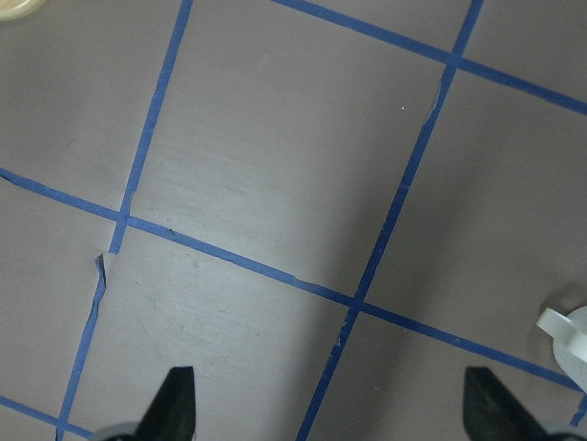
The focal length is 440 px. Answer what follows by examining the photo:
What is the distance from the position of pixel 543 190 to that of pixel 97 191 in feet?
1.363

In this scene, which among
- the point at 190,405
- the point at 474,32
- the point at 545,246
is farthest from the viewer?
the point at 545,246

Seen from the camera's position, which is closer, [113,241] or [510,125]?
[510,125]

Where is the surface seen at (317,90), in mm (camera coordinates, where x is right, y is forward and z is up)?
(21, 397, 117)

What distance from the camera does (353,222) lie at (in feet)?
1.357

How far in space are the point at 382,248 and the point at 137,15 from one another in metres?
0.309

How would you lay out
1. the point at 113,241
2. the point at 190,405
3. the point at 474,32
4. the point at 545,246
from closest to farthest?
the point at 190,405, the point at 474,32, the point at 545,246, the point at 113,241

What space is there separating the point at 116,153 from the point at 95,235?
8.4cm

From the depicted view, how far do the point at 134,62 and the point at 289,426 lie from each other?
0.386m

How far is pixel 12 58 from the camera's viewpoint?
412mm

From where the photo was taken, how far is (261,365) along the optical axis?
444 mm

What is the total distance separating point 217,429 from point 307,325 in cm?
14.9

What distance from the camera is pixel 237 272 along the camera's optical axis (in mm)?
430

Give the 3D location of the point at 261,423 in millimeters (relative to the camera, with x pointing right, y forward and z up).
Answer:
(-33, 454, -208)

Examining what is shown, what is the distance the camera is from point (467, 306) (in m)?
0.419

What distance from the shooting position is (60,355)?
458 millimetres

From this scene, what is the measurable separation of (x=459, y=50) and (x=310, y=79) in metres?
0.132

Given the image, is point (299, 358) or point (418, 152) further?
point (299, 358)

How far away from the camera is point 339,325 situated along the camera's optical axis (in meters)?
0.431

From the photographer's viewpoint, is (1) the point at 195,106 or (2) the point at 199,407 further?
(2) the point at 199,407

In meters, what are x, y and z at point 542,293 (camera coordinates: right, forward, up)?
(0.232, 0.411, -0.068)

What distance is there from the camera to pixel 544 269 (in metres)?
0.408

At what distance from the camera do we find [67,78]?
412 mm
